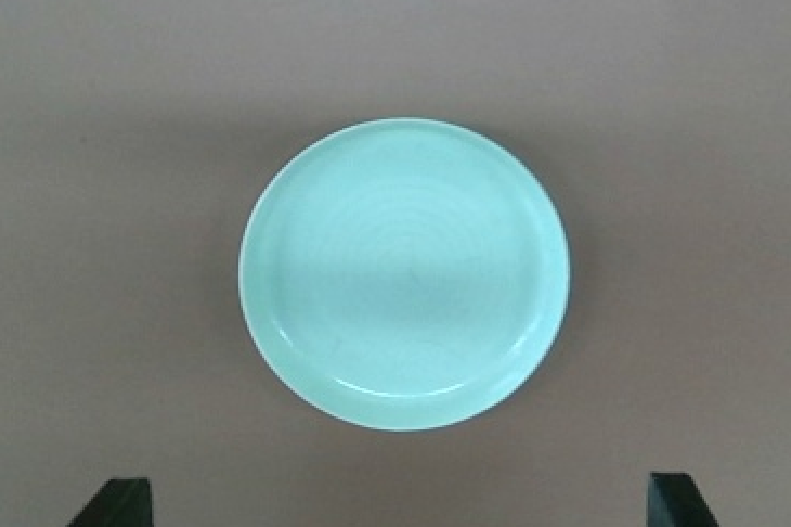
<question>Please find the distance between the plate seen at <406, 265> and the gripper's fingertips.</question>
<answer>around 32 centimeters</answer>
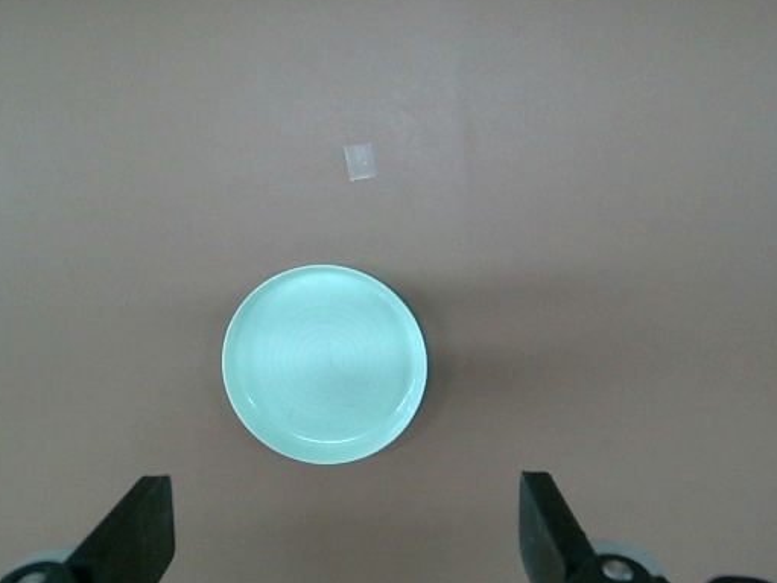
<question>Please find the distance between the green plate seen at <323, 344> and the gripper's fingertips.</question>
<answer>around 38 centimeters</answer>
